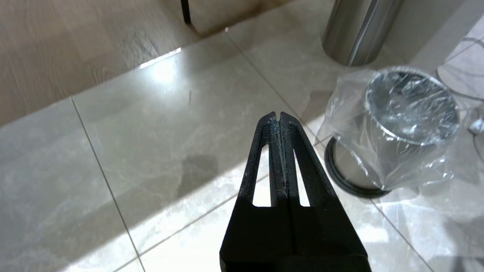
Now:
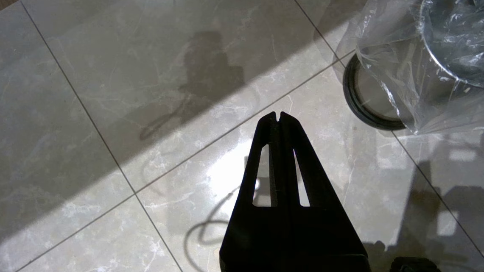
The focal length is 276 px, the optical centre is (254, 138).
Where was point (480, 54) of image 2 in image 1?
[415, 126]
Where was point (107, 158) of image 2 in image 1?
[117, 222]
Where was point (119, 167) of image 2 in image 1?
[127, 231]
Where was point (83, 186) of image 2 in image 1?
[90, 249]
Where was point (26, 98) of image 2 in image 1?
[56, 169]
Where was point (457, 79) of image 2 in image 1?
[398, 138]
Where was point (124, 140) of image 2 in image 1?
[136, 206]
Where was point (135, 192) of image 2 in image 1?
[139, 256]
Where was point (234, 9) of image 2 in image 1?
[236, 105]
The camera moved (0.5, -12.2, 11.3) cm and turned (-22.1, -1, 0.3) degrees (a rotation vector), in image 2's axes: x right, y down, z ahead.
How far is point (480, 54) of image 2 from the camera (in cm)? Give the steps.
Same point in image 1: (415, 126)
Lens distortion: small
Corrected for the turn = (415, 126) rotated by (22.1, 1, -0.3) degrees = (438, 10)
Shift in y = 10 - 54 = -44 px
Pixels from centre = 10 - 138 = -128 px
Depth = (focal length * move down - pixels from centre * move ahead) / shift = (276 * (-12.2) - (-128) * 11.3) / (-44) = (-3367.2 - (-1446.4)) / (-44) = -1920.8 / (-44) = 43.7 cm
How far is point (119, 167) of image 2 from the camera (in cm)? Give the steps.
Same point in image 1: (127, 231)
Lens distortion: small
Corrected for the turn = (127, 231) rotated by (22.1, 1, -0.3) degrees = (139, 122)
Shift in y = 122 - 167 = -45 px
Pixels from centre = 122 - 138 = -16 px
Depth = (focal length * move down - pixels from centre * move ahead) / shift = (276 * (-12.2) - (-16) * 11.3) / (-45) = (-3367.2 - (-180.8)) / (-45) = -3186.4 / (-45) = 70.8 cm
